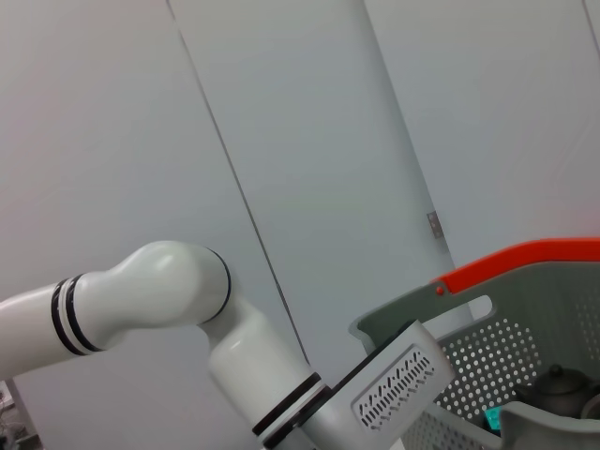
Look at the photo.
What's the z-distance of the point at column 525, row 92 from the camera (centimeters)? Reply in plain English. Seen from the camera, the point at column 525, row 92 lies at a depth of 58.8cm.
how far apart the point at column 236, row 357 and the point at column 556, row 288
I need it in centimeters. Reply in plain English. As the crow flies, the point at column 236, row 357 to the point at column 556, row 288 is 40.1cm.
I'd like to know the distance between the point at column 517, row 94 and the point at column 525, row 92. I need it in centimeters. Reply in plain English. The straight-line distance between the point at column 517, row 94 and the point at column 525, row 92 is 1.1cm.
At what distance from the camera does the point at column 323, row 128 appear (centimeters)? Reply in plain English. Looking through the camera, the point at column 323, row 128 is about 81.6cm away.
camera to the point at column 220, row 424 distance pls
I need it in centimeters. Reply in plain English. The range from the camera to the point at column 220, row 424 is 84.0cm.
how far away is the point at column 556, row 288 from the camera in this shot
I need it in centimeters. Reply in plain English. The scene depth at the point at column 556, row 288 is 61.2cm.
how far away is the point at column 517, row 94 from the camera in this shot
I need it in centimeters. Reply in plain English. The point at column 517, row 94 is at a depth of 59.9cm.
